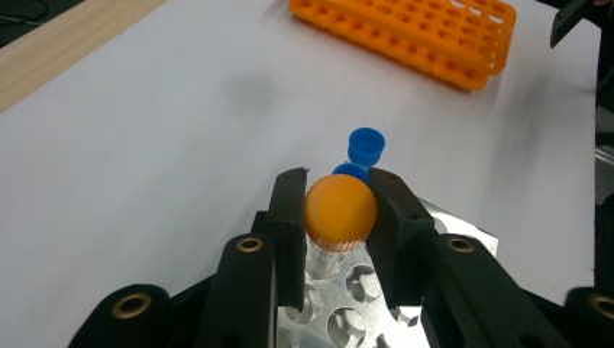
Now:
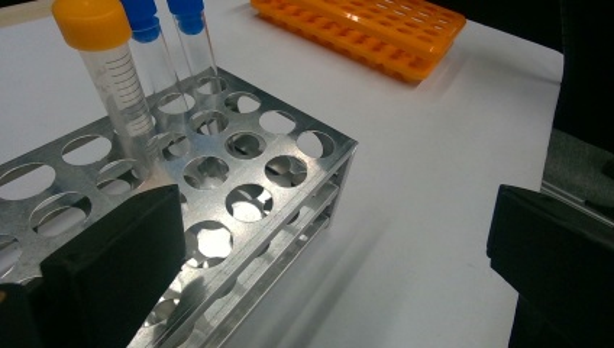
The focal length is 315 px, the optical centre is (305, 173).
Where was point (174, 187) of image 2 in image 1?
on the gripper
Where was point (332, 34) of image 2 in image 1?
[382, 42]
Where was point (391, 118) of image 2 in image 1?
[456, 138]
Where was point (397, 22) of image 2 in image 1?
[454, 29]
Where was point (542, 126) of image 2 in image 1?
[587, 124]
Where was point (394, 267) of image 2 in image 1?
hidden
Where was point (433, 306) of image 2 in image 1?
hidden
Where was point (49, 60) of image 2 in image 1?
[113, 120]
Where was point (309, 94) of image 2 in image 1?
[377, 122]
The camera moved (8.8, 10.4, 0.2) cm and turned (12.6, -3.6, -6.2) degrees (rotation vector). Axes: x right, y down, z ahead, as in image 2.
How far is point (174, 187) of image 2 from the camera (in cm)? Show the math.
Match in image 1: it moves with the camera, so can't triangulate
Depth by eye: about 8.0 cm
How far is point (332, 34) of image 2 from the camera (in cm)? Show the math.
Match in image 1: (382, 42)
Lens distortion: small
With the camera's turn undone = (382, 42) rotated by (-12.6, 3.6, 6.2) degrees = (408, 125)
Parallax in y = 125 - 34 = 91 px
Pixels from centre = 125 - 173 = -48 px
Depth = (focal length * move down - pixels from centre * move ahead) / parallax = (315 * 10.4 - (-48) * 0.2) / 91 = (3276 - (-9.6)) / 91 = 3285.6 / 91 = 36.1 cm
